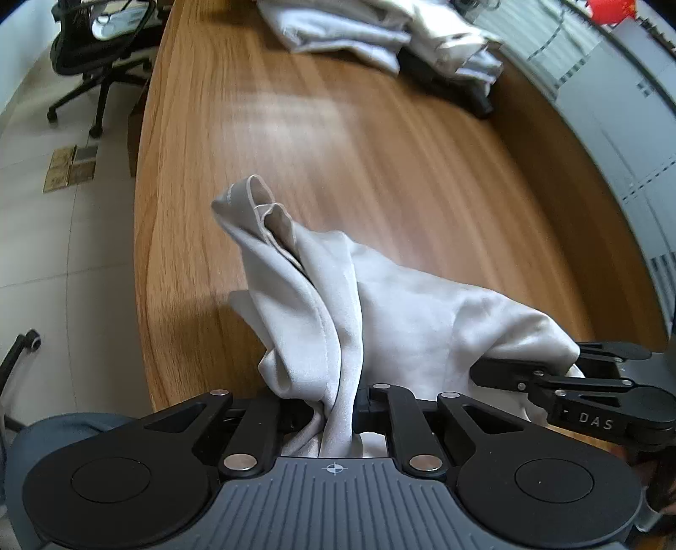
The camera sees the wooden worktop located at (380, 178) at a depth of 28.4 cm.
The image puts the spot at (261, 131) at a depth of 24.8 cm.
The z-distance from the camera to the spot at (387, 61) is 36.0 cm.
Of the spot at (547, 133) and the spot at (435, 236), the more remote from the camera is the spot at (547, 133).
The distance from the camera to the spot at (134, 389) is 64.7 cm.
